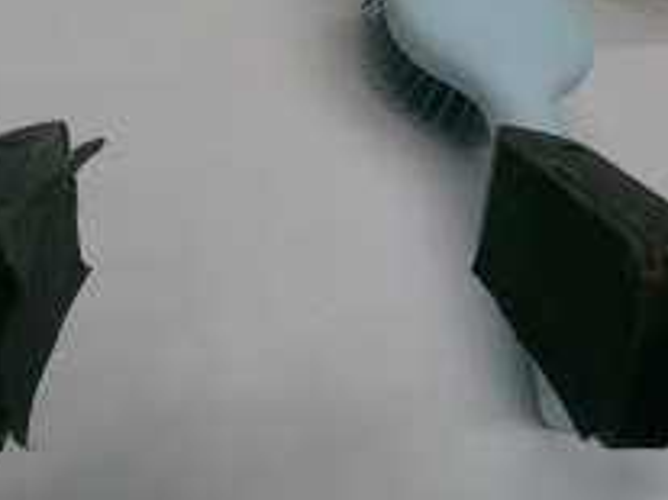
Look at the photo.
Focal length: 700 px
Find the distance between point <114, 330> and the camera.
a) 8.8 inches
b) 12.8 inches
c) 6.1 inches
c
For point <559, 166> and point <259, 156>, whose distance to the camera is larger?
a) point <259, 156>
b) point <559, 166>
a
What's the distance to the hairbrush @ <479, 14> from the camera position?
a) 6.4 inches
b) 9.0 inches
b
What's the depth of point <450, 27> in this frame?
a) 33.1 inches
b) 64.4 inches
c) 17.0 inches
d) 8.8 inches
d
